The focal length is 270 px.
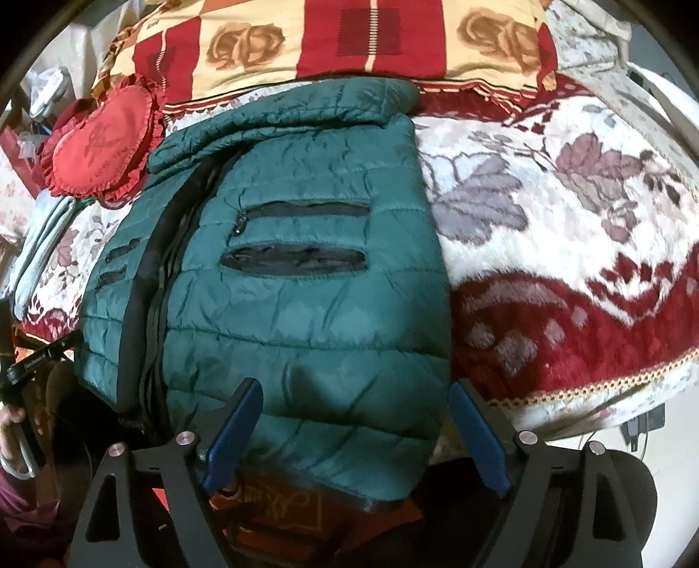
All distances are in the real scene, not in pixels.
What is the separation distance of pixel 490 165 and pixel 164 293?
1.099ft

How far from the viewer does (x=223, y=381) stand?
0.161m

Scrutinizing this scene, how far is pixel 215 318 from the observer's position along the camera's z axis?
6.75 inches

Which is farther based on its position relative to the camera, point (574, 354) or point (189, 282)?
point (189, 282)

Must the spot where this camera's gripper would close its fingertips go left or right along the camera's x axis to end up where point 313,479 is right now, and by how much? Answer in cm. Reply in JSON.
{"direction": "left", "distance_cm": 2.3}

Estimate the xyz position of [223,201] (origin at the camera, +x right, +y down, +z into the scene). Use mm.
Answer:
(-121, -102, 219)

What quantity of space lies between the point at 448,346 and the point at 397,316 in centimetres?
3.4

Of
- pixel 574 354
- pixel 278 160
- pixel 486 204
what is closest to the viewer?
pixel 574 354

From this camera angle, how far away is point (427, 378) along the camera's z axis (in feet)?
0.432

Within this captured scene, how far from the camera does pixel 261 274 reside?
0.173 meters

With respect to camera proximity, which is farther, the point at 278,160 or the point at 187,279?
the point at 278,160

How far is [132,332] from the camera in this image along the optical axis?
18.7 centimetres

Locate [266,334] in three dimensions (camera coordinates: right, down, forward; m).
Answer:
(-0.052, 0.015, 0.158)

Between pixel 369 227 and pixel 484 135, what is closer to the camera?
pixel 369 227

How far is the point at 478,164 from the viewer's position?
22.6 cm

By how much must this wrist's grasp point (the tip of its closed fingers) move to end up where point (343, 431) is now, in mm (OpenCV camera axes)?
(-5, 28, 3)

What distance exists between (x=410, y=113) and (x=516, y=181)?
227mm

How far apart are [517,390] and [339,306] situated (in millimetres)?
131

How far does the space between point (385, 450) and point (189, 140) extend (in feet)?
1.404

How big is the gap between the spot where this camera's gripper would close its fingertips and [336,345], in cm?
2.5

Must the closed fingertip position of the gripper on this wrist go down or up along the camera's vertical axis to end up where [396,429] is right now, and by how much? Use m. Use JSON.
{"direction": "down", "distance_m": 0.024}

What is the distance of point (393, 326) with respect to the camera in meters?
0.140

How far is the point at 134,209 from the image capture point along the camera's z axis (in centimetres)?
30.6

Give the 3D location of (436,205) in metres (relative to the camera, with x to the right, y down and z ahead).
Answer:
(0.071, -0.087, 0.205)

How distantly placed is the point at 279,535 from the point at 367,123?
2.342 feet

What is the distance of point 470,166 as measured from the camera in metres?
0.226

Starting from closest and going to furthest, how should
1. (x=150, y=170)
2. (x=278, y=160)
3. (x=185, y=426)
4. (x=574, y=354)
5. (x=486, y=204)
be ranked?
(x=574, y=354) → (x=185, y=426) → (x=486, y=204) → (x=278, y=160) → (x=150, y=170)
